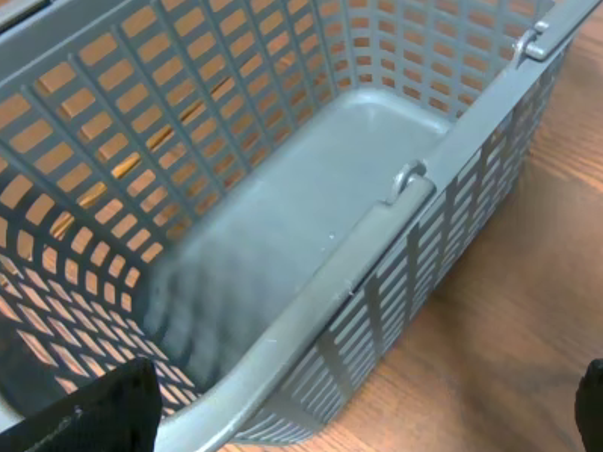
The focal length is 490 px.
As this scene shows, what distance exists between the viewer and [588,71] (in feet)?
1.811

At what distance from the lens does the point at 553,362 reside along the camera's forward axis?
39.5 centimetres

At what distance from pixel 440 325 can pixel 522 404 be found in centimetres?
9.3

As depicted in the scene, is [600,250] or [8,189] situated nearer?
[8,189]

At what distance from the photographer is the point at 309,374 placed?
0.250 meters

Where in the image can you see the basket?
(316, 387)

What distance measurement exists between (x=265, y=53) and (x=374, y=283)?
0.997 feet

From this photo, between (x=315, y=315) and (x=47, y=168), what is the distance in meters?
0.294

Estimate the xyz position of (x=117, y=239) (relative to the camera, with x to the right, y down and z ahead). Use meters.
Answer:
(-0.157, 0.011, 0.447)

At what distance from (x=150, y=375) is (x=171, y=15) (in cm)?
35.2

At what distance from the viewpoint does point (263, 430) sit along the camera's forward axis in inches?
10.41

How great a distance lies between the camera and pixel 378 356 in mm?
384

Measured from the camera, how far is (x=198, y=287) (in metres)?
0.487

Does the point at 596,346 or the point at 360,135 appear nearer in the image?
the point at 596,346

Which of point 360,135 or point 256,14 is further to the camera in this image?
point 360,135

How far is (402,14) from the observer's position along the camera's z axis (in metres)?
0.463

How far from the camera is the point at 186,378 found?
44.2 centimetres

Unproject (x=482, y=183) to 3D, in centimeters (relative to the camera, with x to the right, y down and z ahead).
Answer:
(12.3, -2.9, 31.9)
